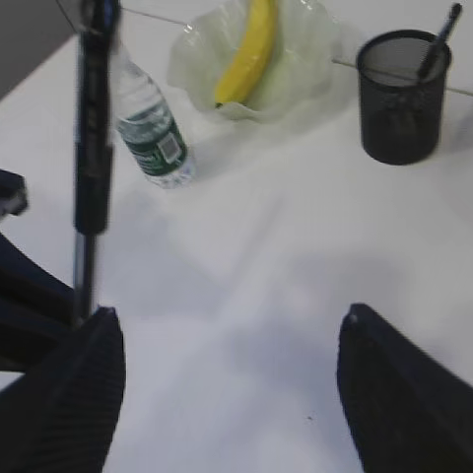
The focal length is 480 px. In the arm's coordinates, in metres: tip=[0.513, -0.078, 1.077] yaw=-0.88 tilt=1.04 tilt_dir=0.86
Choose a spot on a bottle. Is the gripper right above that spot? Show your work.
Bottle: pixel (153, 138)
Going straight down, the gripper lands at: (333, 464)
Gap right in the picture ≈ -0.138 m
Gap up in the picture ≈ 0.304 m
Picture right, in the arm's axes = (cos(yaw), sin(yaw)) = (cos(-0.88), sin(-0.88)) = (0.637, -0.771)
Picture up, in the arm's axes = (-sin(yaw), cos(yaw)) = (0.771, 0.637)
Move = gap right × picture right + gap up × picture up = -0.138 × (0.637, -0.771) + 0.304 × (0.771, 0.637) = (0.146, 0.300) m
New position = tip + move = (0.513, -0.078) + (0.146, 0.300) = (0.659, 0.222) m
Length of the move = √(0.146² + 0.300²) = 0.334 m
Lined up (within 0.02 m)? 0.334 ≥ 0.02, so no
